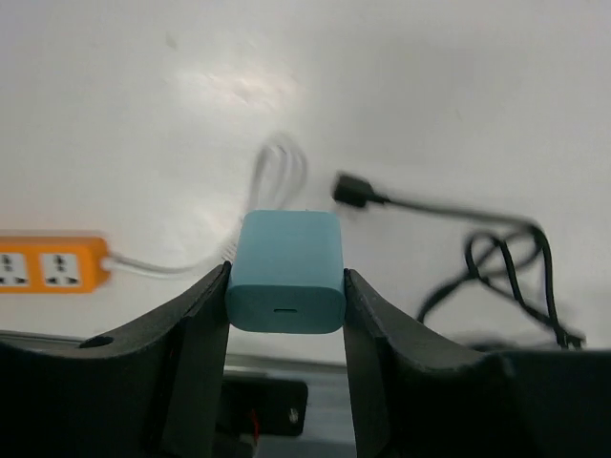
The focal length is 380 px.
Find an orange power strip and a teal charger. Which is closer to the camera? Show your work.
Orange power strip: pixel (36, 264), depth ≈ 35.2 cm
Teal charger: pixel (284, 288), depth ≈ 12.3 cm
Comparison: 12.3 < 35.2
Closer: teal charger
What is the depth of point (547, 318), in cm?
39.2
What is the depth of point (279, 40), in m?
0.340
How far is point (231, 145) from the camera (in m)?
0.361
